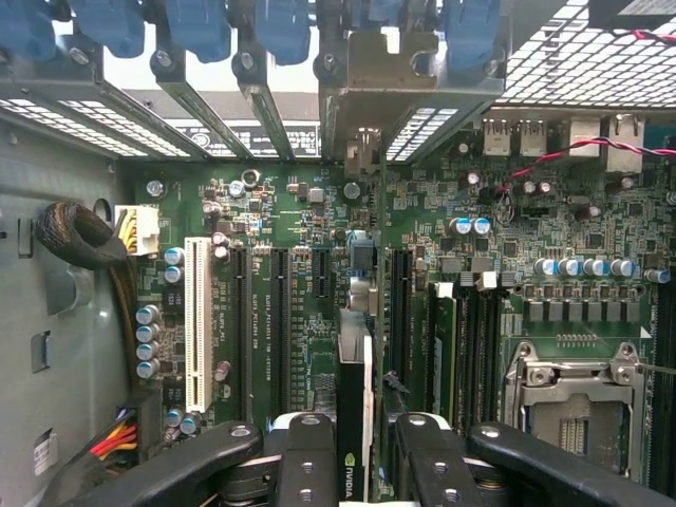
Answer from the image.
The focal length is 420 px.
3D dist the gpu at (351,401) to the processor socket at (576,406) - 162 mm
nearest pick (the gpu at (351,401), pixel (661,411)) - the gpu at (351,401)
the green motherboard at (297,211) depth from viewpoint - 213 mm
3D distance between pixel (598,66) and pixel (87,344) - 226 mm
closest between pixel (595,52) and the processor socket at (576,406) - pixel (595,52)
